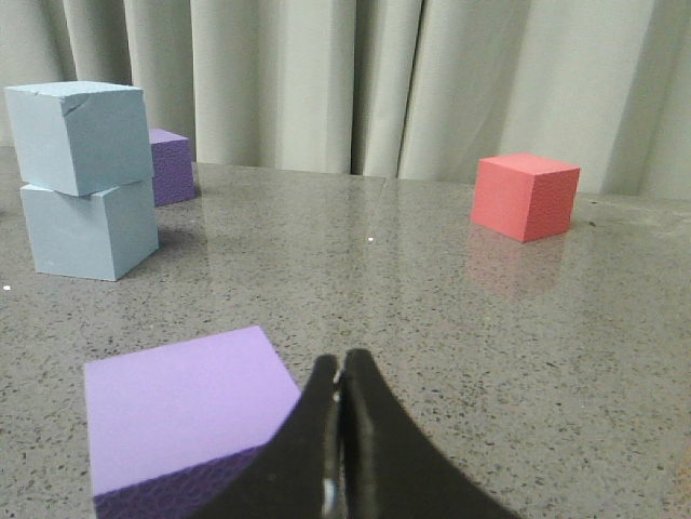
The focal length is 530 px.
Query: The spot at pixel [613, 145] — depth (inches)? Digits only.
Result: 23.0
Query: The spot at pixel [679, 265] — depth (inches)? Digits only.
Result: 16.7
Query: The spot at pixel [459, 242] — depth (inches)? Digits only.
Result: 17.8
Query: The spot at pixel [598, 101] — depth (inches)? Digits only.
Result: 22.6
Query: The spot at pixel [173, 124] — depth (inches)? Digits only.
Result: 26.9
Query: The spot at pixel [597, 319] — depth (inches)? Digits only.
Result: 13.4
